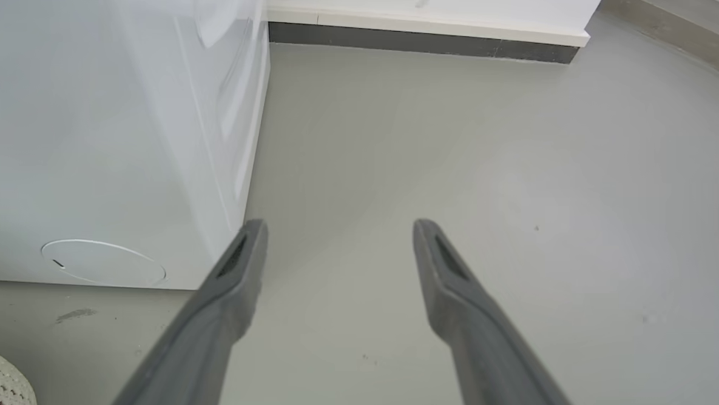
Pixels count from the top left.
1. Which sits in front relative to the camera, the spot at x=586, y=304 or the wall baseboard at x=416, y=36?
the spot at x=586, y=304
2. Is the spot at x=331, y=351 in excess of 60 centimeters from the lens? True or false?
false
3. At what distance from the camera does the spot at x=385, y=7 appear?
75.9 centimeters
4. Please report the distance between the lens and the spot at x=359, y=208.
55.5 centimeters
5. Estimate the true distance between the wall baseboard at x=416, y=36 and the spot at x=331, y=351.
67.4 centimeters
